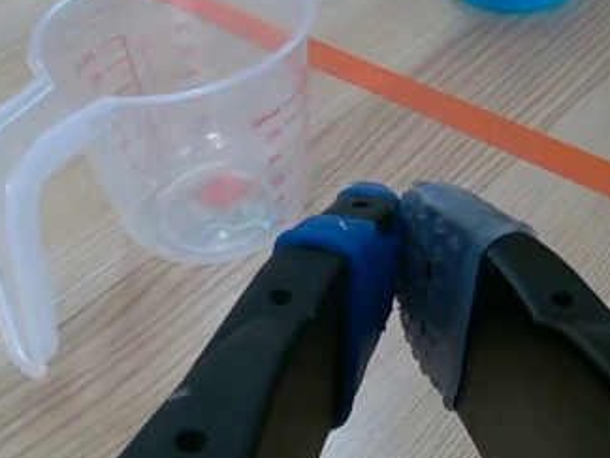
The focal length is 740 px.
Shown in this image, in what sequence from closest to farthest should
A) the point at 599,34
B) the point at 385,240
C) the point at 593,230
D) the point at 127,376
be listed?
the point at 385,240 < the point at 127,376 < the point at 593,230 < the point at 599,34

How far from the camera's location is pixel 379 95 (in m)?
0.35

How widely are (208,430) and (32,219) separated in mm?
165

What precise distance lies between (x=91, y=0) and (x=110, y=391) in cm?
13.9

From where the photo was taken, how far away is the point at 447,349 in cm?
11.5

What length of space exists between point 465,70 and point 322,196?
0.363 ft

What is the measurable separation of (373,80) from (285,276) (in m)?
0.28

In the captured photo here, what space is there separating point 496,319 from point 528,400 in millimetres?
12

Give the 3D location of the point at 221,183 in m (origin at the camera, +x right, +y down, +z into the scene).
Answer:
(-0.028, -0.015, 0.246)

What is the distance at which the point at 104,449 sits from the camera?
230 millimetres

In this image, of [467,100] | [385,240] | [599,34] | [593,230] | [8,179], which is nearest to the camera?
[385,240]

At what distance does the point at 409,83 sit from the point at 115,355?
18.9cm

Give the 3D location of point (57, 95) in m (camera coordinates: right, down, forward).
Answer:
(-0.075, -0.041, 0.228)

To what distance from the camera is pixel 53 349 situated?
0.810 feet

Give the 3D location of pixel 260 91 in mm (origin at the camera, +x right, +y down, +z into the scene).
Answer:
(-13, -41, 223)

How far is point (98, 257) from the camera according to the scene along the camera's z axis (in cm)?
29.2

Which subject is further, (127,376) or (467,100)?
(467,100)

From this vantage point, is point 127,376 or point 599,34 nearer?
point 127,376

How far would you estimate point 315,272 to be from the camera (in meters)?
0.10

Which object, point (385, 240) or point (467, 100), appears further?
point (467, 100)

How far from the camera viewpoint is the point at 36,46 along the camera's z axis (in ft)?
0.79

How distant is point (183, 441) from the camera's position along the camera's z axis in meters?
0.07

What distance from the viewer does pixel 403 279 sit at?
0.418 feet
